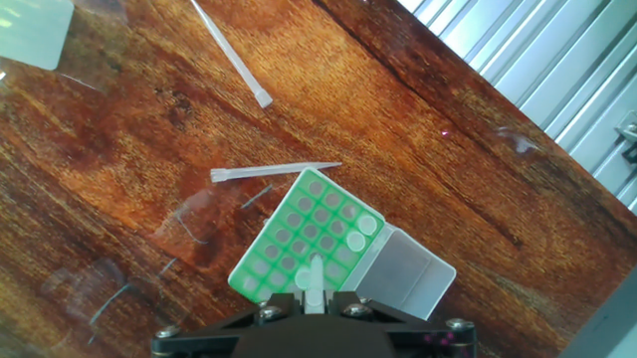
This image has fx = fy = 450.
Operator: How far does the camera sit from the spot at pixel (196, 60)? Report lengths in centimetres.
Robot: 49.2 centimeters.
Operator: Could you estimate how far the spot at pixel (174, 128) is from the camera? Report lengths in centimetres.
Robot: 48.8 centimeters.
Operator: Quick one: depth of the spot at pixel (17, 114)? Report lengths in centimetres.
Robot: 48.3 centimeters.
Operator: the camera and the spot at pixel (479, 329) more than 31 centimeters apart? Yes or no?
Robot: Yes.
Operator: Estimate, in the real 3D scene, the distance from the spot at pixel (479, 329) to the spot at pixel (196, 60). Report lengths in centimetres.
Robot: 42.5 centimeters.
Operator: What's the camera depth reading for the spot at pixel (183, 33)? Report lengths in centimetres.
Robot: 49.3 centimeters.
